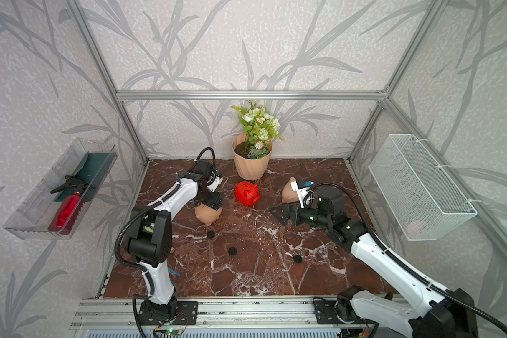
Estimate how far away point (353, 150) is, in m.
1.213
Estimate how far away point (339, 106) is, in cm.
103.5
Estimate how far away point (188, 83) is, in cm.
94.0
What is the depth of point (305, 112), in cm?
105.6
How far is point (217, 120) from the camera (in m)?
1.092
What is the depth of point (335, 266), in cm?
85.7
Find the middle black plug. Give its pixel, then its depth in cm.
(232, 251), 89.9 cm
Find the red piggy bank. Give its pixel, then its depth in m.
(246, 193), 0.956 m
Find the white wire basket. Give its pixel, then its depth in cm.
(423, 195), 64.7 cm
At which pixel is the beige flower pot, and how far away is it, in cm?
(252, 159), 97.7 cm
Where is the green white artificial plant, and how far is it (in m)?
(258, 126), 0.932 m
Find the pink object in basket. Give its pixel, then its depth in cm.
(412, 228), 72.6 cm
